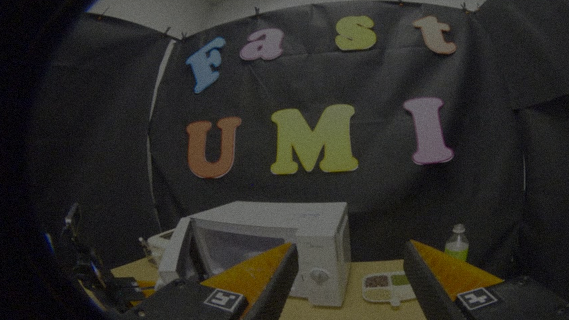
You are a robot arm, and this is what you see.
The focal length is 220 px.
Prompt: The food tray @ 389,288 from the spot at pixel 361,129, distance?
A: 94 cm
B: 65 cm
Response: B: 65 cm

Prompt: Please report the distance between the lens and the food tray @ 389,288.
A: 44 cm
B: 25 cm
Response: A: 44 cm

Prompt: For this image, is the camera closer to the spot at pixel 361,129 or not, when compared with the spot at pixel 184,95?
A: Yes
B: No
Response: A: Yes

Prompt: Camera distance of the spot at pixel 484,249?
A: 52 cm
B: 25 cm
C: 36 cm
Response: A: 52 cm

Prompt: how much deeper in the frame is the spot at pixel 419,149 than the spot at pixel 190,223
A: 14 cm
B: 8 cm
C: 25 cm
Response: A: 14 cm

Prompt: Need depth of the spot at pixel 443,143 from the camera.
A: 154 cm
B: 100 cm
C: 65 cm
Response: C: 65 cm

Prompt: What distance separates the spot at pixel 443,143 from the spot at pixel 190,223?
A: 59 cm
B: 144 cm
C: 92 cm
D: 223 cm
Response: C: 92 cm

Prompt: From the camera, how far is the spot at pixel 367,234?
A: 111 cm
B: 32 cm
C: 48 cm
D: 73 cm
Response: D: 73 cm

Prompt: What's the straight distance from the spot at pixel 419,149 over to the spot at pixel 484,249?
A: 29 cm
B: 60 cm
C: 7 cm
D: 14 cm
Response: B: 60 cm

